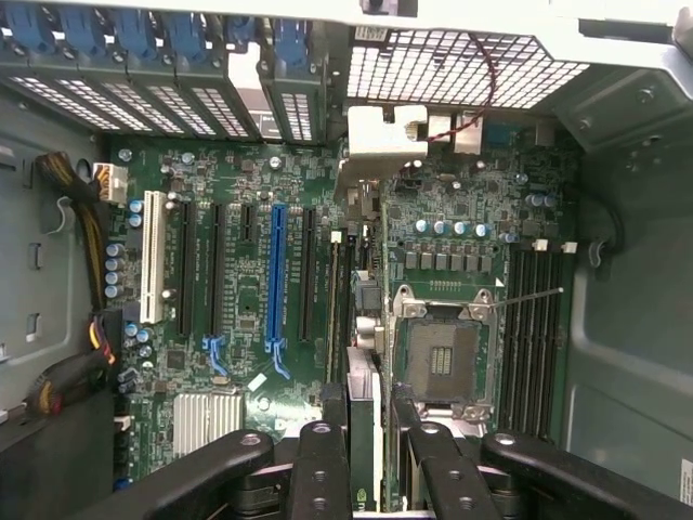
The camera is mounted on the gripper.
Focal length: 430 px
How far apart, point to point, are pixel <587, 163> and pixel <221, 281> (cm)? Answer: That's roughly 26.0 cm.
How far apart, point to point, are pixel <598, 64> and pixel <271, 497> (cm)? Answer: That's roughly 18.4 cm.
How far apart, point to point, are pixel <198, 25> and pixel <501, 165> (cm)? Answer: That's roughly 21.2 cm.
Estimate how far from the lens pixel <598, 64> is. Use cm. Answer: About 16.1 cm from the camera.
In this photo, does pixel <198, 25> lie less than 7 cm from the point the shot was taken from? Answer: No
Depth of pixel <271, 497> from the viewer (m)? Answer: I'd estimate 0.094 m.
